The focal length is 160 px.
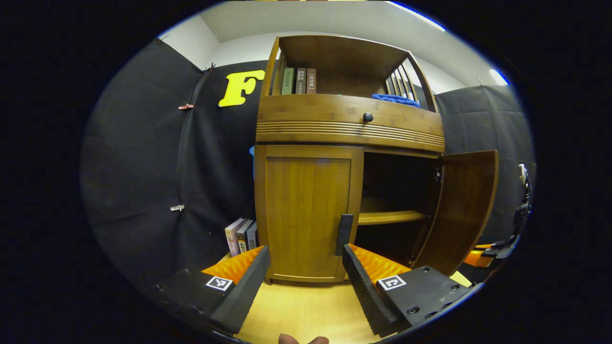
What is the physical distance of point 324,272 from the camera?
417 mm

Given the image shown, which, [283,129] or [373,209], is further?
[373,209]

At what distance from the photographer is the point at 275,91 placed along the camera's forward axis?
1.589ft

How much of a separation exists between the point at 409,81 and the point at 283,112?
0.557m

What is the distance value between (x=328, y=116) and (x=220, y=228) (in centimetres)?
99.6

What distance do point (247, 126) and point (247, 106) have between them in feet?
0.489

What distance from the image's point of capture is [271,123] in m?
0.365

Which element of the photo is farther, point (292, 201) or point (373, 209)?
point (373, 209)

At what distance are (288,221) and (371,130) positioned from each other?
35.0 centimetres

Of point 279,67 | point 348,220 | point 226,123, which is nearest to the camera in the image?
point 348,220

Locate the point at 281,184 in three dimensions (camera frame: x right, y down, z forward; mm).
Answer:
(-60, 27, 385)

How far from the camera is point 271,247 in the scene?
0.412 metres

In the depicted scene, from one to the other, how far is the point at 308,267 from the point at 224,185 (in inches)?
27.72

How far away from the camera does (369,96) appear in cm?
69.8

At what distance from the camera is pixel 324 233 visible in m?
0.394

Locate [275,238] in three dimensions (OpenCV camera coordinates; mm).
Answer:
(-88, 211, 406)

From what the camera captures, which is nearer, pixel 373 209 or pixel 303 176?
pixel 303 176

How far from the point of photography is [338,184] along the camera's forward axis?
376 millimetres

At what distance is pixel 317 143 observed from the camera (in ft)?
1.220

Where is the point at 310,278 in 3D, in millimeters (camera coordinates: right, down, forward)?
(17, 418, 427)

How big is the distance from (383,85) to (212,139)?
1.098 metres

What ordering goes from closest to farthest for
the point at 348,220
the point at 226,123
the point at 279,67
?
the point at 348,220, the point at 279,67, the point at 226,123

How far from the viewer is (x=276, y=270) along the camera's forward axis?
1.426 ft
